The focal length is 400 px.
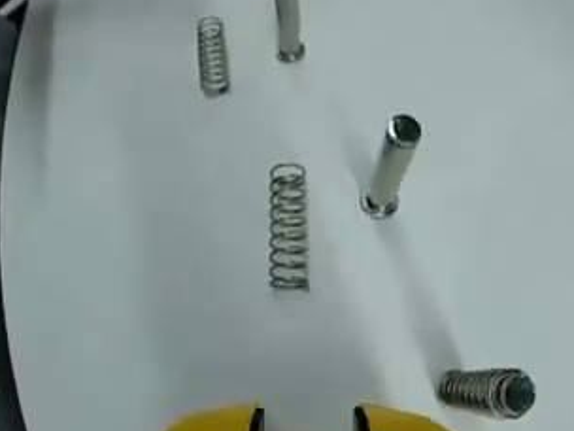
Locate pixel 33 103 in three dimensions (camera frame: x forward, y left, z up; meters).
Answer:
(0.222, 0.170, 0.077)

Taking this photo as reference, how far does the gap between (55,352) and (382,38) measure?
243mm

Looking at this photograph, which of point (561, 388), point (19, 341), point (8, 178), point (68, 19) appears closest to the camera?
point (561, 388)

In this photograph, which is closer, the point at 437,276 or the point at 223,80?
the point at 437,276

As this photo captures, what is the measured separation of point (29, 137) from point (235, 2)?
15.8 centimetres

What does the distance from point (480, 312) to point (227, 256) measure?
0.367ft

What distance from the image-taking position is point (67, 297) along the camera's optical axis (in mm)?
168

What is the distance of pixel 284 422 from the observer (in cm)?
14.2

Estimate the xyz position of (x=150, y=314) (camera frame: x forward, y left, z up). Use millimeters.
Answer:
(162, 59, -42)

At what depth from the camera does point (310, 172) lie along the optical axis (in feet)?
0.60

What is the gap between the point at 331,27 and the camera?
22.3cm

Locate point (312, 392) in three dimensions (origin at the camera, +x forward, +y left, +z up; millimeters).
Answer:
(146, -10, -69)

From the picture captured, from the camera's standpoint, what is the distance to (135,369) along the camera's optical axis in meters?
0.15

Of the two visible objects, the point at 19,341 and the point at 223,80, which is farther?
the point at 223,80

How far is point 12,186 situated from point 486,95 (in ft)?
0.91

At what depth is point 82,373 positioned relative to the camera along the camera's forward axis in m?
0.15

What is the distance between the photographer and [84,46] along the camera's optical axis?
0.24 metres

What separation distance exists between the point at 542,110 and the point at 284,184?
15.7 cm

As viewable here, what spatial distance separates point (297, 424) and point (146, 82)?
7.71 inches

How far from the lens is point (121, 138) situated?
20.0cm

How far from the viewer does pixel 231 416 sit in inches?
3.89

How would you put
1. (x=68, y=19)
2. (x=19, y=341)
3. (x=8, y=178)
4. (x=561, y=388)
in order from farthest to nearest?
(x=68, y=19)
(x=8, y=178)
(x=19, y=341)
(x=561, y=388)

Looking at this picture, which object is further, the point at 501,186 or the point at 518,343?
the point at 501,186
